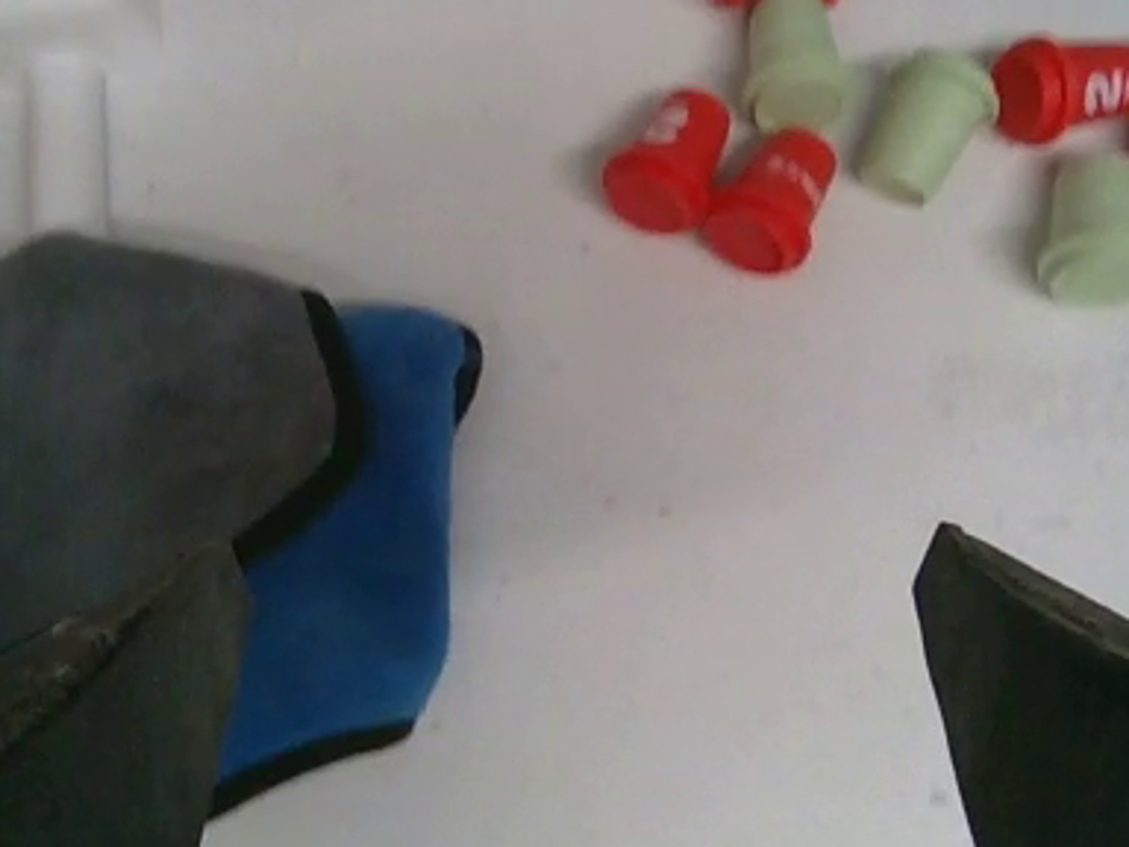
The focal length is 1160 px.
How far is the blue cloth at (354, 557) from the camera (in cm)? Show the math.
Physical span ≈ 13.5 cm
Endpoints: (325, 763), (390, 309)
Span in pixels = √((390 − 325)² + (763 − 309)²) = 459 px
Depth = focal length × physical span ÷ span in pixels = 1160 × 13.5 ÷ 459 = 34.1 cm
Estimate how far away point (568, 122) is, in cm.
40.1
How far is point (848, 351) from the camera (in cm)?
37.5
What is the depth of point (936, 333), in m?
0.376
